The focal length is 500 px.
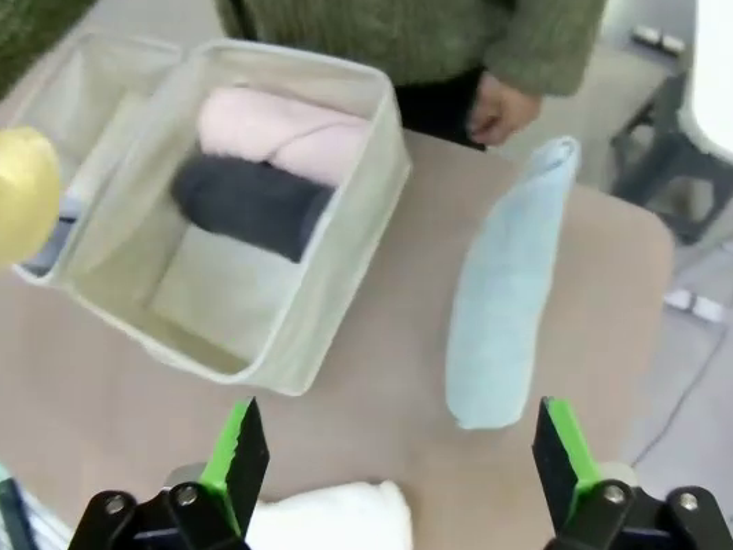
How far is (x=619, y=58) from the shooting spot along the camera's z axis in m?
1.512

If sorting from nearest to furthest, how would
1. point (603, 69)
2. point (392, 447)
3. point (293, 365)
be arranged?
point (293, 365), point (392, 447), point (603, 69)

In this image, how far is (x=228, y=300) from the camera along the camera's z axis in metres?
0.519

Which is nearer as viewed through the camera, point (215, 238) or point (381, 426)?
point (381, 426)

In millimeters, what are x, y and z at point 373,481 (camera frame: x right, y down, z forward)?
(5, 199, 453)

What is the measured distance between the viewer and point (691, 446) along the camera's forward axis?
1153 millimetres

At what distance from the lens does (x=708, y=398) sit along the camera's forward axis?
117.8cm

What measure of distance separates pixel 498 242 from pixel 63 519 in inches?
23.37

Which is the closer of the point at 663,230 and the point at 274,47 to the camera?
the point at 274,47

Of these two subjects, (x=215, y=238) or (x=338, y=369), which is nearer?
(x=338, y=369)

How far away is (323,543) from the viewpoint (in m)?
0.372

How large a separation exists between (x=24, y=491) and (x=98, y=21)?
2226 millimetres

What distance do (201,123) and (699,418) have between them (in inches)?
56.36

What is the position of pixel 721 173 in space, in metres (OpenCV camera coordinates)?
(0.848, -0.245, 0.969)

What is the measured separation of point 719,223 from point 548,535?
1.368 m

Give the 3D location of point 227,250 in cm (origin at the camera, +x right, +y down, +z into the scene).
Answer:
(-15.2, -2.6, 53.4)

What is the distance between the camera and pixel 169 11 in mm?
1902

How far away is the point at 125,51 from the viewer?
1.689 feet

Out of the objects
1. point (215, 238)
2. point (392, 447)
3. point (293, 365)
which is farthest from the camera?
point (215, 238)

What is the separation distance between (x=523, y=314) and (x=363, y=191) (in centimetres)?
16.5

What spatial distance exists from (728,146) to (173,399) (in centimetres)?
72.8

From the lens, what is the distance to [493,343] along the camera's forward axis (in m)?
0.384

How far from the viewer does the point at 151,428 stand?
503mm
